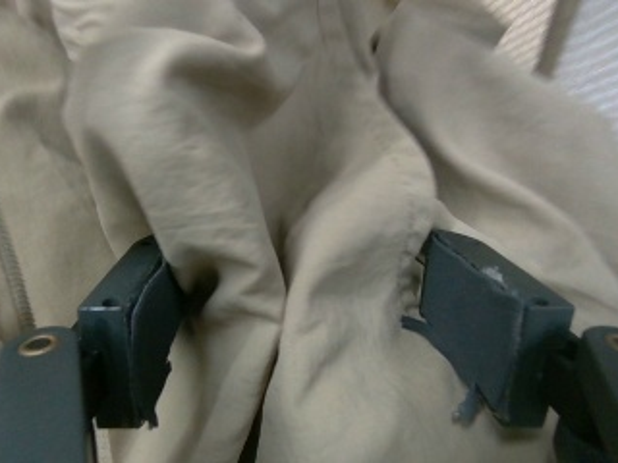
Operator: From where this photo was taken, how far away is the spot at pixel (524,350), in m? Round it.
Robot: Approx. 0.07 m
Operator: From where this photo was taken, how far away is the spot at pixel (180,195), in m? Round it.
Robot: Approx. 0.07 m
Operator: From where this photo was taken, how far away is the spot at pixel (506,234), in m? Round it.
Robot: Approx. 0.11 m
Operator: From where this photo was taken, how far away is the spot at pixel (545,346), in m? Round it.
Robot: Approx. 0.07 m
